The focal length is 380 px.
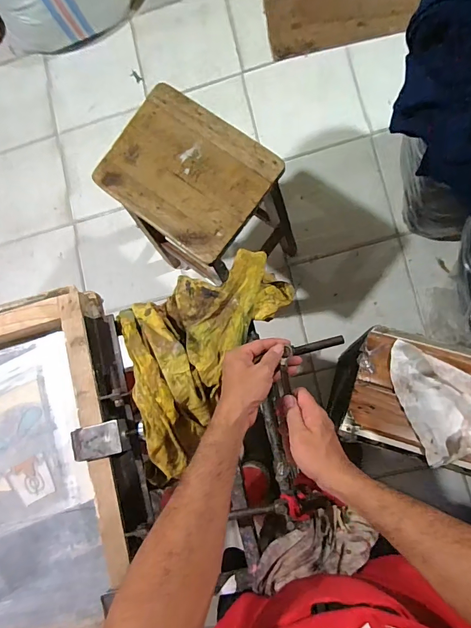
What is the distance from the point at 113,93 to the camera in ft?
5.639

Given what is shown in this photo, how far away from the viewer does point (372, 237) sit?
4.559ft

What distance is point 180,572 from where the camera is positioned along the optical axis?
0.303 m

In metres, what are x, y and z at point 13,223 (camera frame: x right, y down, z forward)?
(-0.940, -0.363, 1.693)

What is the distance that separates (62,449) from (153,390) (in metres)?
0.222

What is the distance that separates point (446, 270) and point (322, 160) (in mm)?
595

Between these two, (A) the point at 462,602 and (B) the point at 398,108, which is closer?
(A) the point at 462,602

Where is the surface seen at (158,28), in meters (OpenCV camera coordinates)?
(-0.317, -1.156, 1.767)

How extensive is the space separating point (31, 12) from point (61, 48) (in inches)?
6.16

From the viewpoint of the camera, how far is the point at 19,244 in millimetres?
1654

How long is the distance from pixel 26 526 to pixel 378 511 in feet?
1.947

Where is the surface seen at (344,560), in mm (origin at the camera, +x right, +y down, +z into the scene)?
(164, 372, 512)

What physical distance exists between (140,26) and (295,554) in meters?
2.040

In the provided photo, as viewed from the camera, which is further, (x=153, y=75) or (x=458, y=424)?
(x=153, y=75)

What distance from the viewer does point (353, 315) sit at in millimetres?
1347

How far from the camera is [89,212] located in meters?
1.635

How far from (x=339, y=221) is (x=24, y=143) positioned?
1373 millimetres

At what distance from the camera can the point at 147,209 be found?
0.943m

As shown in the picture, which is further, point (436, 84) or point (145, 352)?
point (436, 84)

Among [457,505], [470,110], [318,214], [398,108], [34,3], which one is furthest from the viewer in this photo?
[34,3]

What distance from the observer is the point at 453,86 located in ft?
2.316

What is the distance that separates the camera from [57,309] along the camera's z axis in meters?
0.655

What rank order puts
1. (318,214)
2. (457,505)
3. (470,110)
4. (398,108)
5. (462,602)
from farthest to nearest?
(318,214), (457,505), (398,108), (470,110), (462,602)
